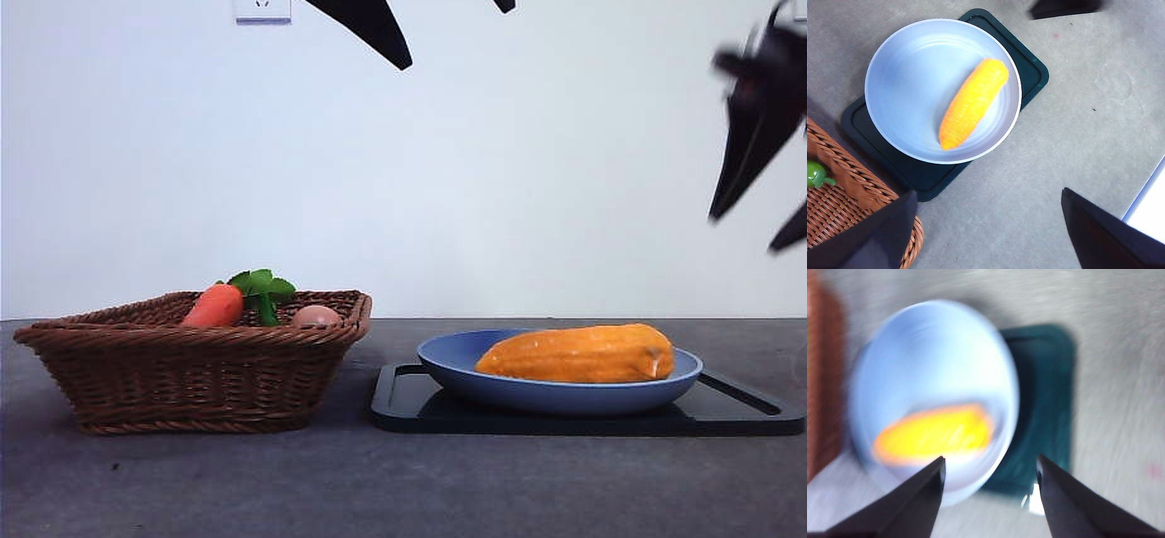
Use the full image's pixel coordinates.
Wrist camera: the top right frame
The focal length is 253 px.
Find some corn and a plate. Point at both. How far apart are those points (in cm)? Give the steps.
Corn: at (974, 102), depth ≈ 31.6 cm
Plate: at (913, 73), depth ≈ 36.1 cm
Offset across the image ≈ 10.1 cm
Depth offset = 36.1 - 31.6 = 4.5 cm
Total distance = sqrt(offset across the image^2 + depth offset^2) = sqrt(10.1^2 + 4.5^2) = 11.1 cm
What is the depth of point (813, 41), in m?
0.35
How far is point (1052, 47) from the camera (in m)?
0.41
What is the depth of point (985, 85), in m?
0.32
